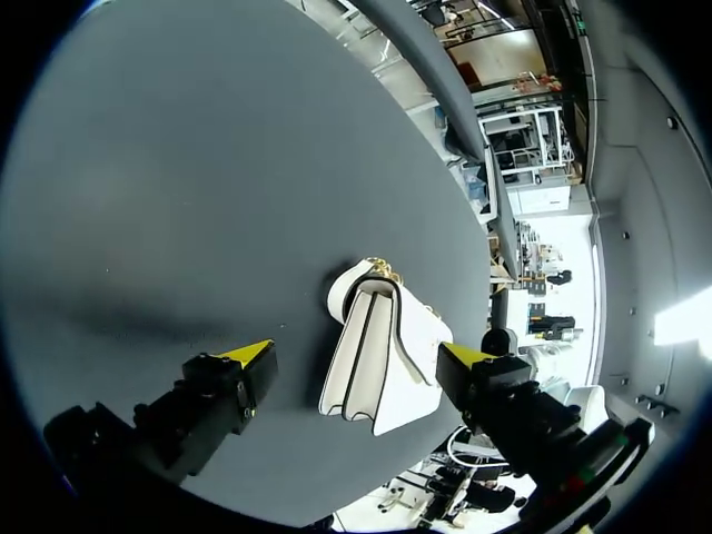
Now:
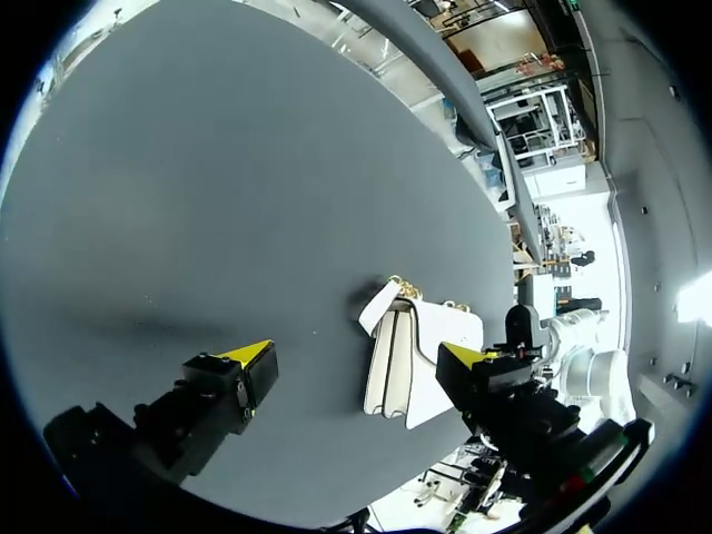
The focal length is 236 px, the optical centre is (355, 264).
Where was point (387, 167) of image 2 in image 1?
[376, 161]
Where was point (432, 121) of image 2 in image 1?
[423, 127]
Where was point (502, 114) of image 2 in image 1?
[492, 128]
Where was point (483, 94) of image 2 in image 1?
[477, 106]
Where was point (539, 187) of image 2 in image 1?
[521, 204]
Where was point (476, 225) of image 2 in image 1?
[458, 232]
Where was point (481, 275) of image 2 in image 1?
[459, 282]
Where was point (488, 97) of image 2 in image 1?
[482, 110]
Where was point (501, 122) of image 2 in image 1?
[490, 137]
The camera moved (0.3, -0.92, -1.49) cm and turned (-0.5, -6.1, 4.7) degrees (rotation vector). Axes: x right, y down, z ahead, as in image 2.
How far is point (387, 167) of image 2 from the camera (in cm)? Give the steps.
Same point in image 1: (376, 161)
Lens distortion: too large to triangulate
Estimated depth: about 29.9 cm
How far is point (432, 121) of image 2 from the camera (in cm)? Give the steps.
Same point in image 1: (423, 127)
Lens distortion: too large to triangulate
Estimated depth: about 227.7 cm
